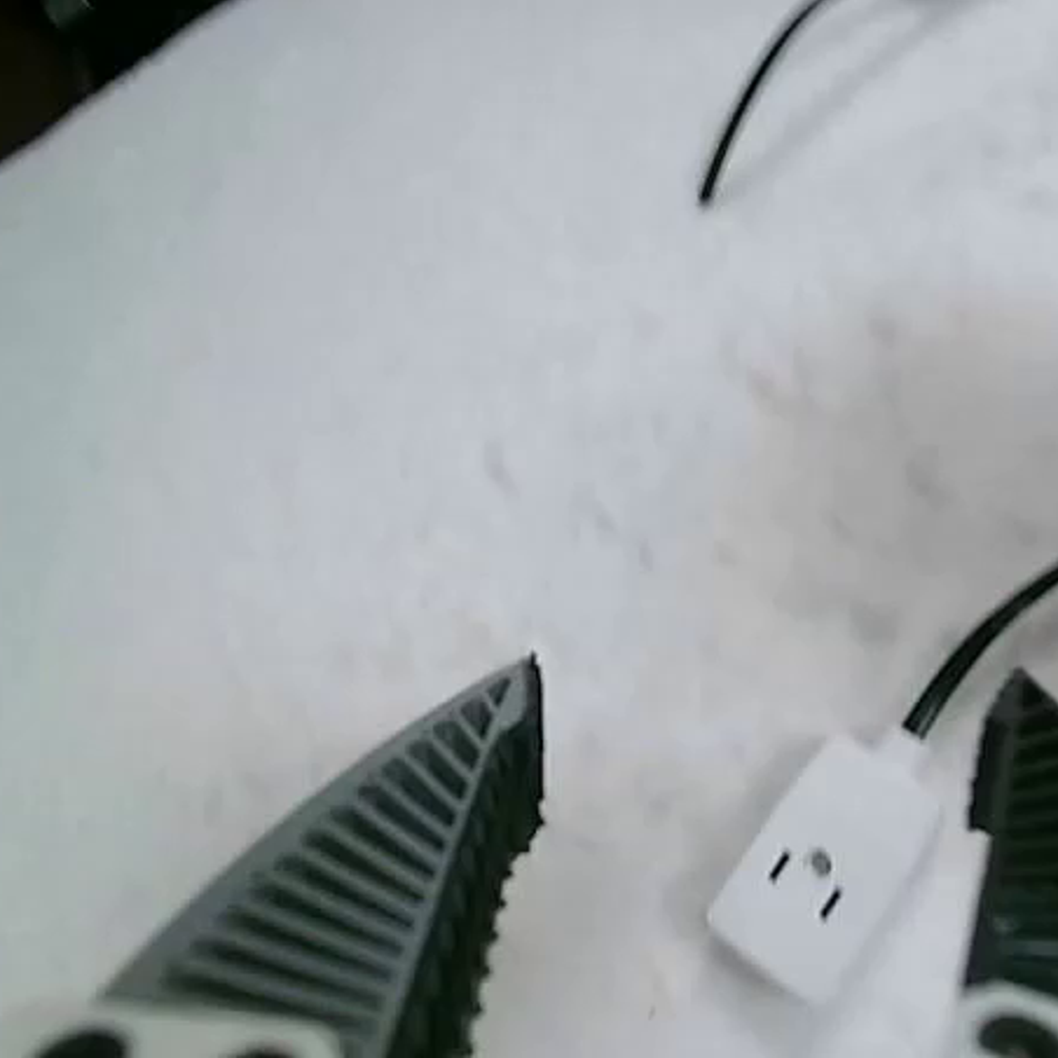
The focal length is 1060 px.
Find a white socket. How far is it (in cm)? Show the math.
Position in the image: (834, 864)
Endpoints: (756, 969), (918, 736)
Apparent size = √((918 − 756)² + (969 − 736)²) = 284 px
True size ≈ 5.4 cm
Depth = focal length × true size ÷ apparent size = 1060 × 5.4 ÷ 284 = 20.2 cm
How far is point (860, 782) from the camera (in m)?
0.209
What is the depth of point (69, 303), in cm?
33.2
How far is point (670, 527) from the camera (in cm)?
24.5
